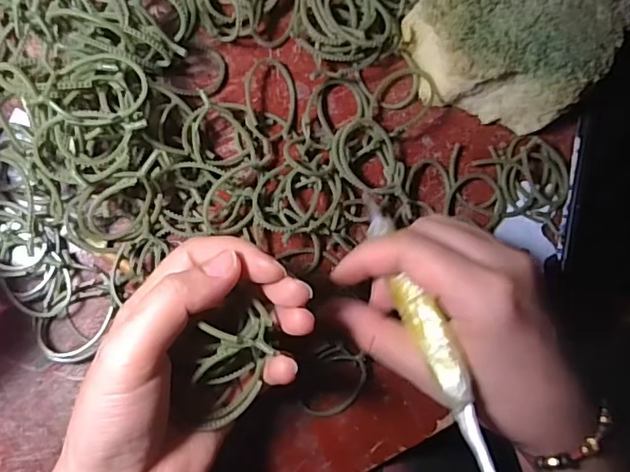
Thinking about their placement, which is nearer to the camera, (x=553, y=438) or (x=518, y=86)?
(x=553, y=438)

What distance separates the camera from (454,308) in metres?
0.229

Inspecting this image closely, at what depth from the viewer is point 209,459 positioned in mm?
228

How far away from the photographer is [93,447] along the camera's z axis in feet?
0.631

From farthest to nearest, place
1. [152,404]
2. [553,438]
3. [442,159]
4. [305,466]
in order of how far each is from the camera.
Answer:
[442,159], [305,466], [553,438], [152,404]

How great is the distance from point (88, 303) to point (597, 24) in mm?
309

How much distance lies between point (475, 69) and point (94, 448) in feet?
0.828

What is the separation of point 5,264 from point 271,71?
0.576 ft

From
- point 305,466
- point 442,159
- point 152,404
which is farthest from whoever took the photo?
point 442,159

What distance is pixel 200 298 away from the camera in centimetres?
20.3

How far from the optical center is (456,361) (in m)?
0.232

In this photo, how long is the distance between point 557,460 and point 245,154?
213mm

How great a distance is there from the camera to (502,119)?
32.3 cm

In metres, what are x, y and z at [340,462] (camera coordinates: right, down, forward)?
(0.014, 0.130, 0.295)

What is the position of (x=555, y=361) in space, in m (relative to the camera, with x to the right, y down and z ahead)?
(0.102, 0.055, 0.231)

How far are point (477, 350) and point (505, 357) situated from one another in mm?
11

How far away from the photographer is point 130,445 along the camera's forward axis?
0.197 m

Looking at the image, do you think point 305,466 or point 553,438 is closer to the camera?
point 553,438

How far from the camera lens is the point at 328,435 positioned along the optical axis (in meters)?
0.294

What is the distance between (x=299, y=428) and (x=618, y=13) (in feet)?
0.933

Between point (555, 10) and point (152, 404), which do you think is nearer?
point (152, 404)

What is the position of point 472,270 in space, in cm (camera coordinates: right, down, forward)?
(6.6, 1.5, 22.8)

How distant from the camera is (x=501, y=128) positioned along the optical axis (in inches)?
13.01
